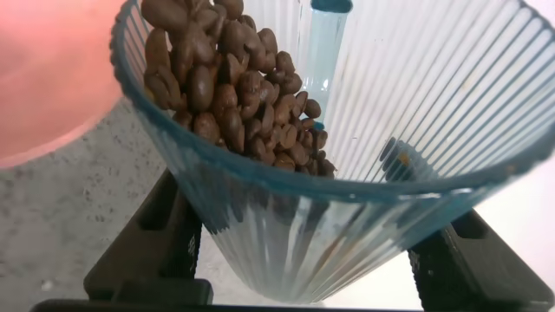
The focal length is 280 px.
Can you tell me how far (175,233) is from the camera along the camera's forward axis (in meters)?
0.077

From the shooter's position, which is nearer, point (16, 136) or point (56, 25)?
point (16, 136)

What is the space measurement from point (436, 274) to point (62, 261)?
6.98 inches

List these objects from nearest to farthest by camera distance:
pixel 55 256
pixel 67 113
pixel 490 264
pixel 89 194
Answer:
pixel 490 264 → pixel 67 113 → pixel 55 256 → pixel 89 194

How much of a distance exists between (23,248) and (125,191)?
0.205ft

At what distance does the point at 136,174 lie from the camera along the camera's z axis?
0.200 meters

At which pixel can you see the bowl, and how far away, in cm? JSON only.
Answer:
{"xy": [52, 78], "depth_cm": 11.7}

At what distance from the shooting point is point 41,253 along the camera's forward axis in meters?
0.142

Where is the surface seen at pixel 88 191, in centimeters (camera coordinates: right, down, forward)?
(-11.2, 1.9, 16.7)

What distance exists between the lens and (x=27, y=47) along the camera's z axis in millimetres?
123

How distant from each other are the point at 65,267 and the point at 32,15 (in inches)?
4.98

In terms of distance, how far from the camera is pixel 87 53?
120mm

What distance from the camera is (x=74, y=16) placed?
0.411 feet

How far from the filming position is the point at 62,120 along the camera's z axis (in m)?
0.098

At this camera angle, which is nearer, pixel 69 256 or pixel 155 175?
pixel 69 256

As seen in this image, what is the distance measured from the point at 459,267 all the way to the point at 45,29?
18.2 centimetres

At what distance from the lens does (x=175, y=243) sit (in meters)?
0.075

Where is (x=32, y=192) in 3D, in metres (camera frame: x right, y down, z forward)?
(-0.123, 0.017, 0.141)
